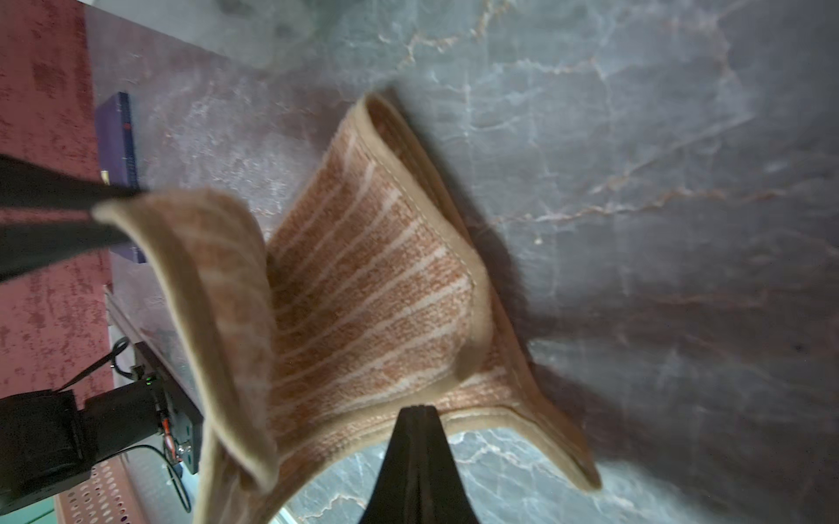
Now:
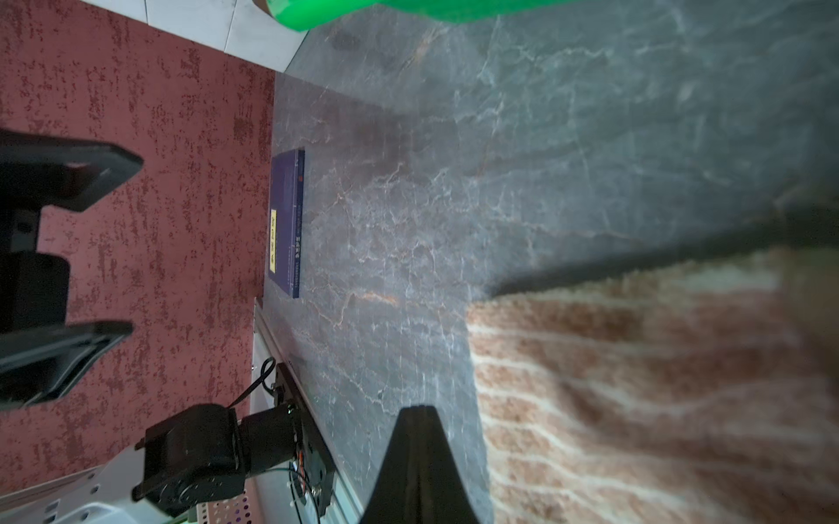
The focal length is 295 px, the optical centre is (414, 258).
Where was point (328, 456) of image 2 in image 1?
[194, 411]
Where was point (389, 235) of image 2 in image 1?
[212, 159]
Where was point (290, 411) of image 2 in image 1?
[149, 383]
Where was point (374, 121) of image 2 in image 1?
[185, 44]
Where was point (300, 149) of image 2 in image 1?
[122, 92]
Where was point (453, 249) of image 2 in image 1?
[258, 153]
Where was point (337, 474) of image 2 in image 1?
[206, 424]
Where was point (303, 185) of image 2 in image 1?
[131, 133]
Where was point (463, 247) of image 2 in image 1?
[264, 148]
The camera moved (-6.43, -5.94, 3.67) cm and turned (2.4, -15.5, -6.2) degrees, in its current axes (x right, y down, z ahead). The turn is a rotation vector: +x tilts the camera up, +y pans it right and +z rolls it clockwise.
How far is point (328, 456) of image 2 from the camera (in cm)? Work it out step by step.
Match in image 1: (194, 411)
Lens distortion: small, but non-square pixels can throw off triangulation
Estimated depth ≈ 32.6 cm
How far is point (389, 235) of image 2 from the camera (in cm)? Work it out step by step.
Match in image 1: (212, 159)
Lens distortion: small
With the camera's turn undone = (212, 159) rotated by (-2.4, 15.5, 6.2) degrees = (324, 170)
Parallax in x = 324 - 389 = -65 px
Pixels from centre = 324 - 414 = -90 px
Depth = (focal length · move right - pixels from centre · move ahead) / parallax = (295 · (-6.43) - (-90) · 3.67) / (-65) = (-1896.85 - (-330.3)) / (-65) = -1566.55 / (-65) = 24.1 cm
